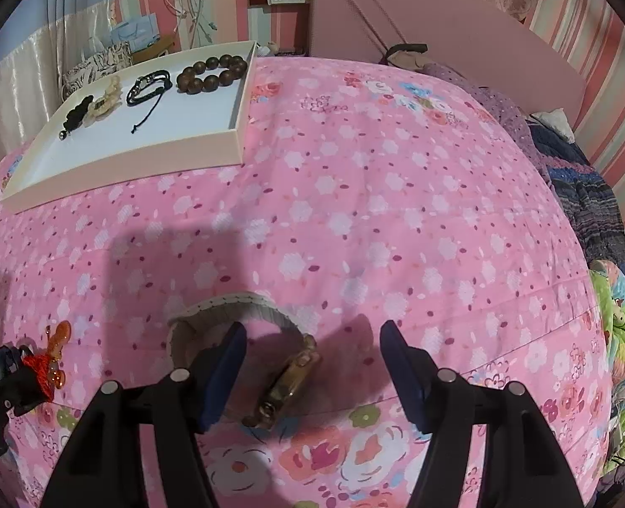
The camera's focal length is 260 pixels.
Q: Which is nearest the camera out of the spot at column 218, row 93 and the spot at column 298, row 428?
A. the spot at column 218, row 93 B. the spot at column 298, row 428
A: B.
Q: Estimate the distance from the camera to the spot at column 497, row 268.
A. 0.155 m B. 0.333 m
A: A.
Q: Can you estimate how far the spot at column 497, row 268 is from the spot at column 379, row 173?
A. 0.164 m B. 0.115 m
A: B.
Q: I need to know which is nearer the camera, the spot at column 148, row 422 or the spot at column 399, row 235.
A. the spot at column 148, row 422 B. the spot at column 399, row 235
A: A.
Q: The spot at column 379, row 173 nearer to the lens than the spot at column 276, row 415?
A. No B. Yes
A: A.
